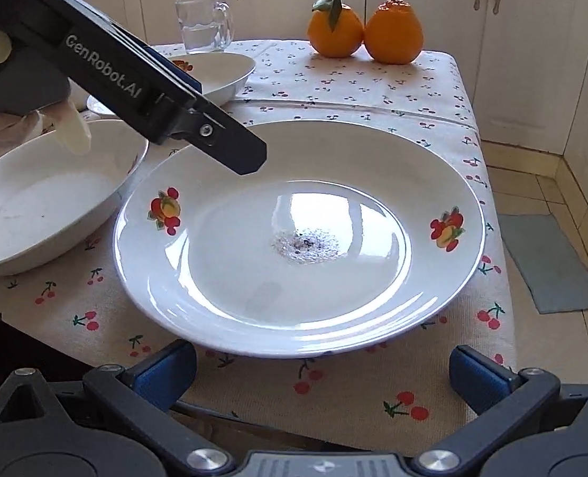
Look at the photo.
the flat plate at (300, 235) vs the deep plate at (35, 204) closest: the flat plate
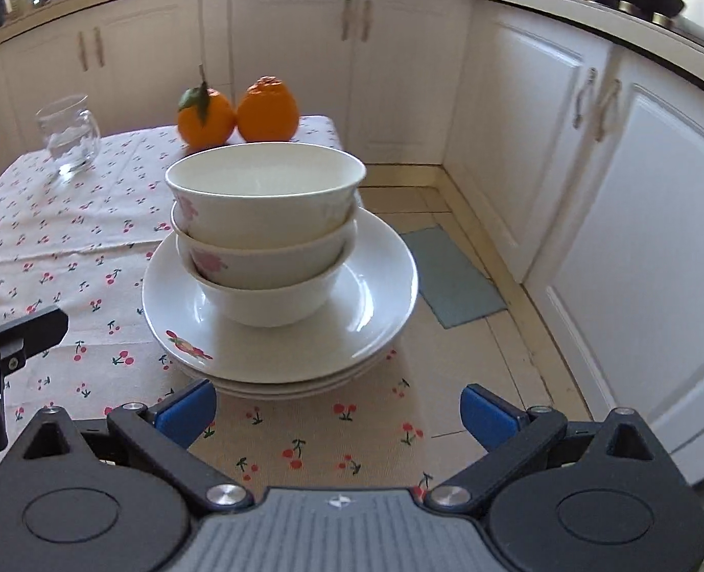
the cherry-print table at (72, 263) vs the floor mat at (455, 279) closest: the cherry-print table
